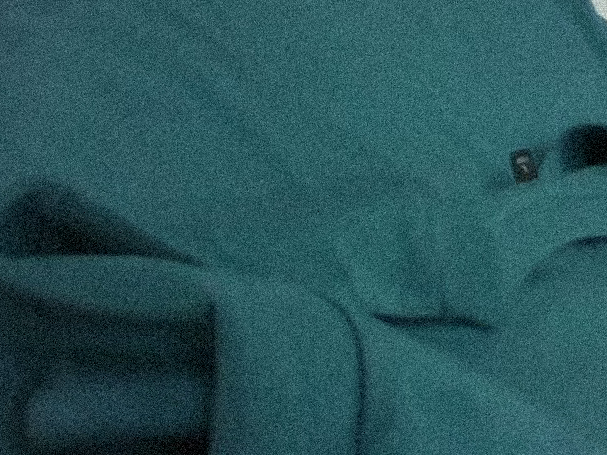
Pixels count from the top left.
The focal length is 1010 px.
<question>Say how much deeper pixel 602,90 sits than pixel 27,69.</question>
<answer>19.3 centimeters</answer>
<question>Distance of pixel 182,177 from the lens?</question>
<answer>32.7 centimeters</answer>
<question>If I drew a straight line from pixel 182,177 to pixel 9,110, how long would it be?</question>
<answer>5.6 centimeters</answer>
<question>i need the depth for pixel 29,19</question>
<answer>34.5 centimeters</answer>
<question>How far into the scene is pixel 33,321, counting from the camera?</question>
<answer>24.9 centimeters</answer>
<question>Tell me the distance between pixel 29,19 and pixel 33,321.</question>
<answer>13.6 centimeters</answer>
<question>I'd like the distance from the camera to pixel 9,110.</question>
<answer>31.0 centimeters</answer>
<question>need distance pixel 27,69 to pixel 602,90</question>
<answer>30.9 centimeters</answer>
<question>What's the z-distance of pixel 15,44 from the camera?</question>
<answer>33.3 centimeters</answer>
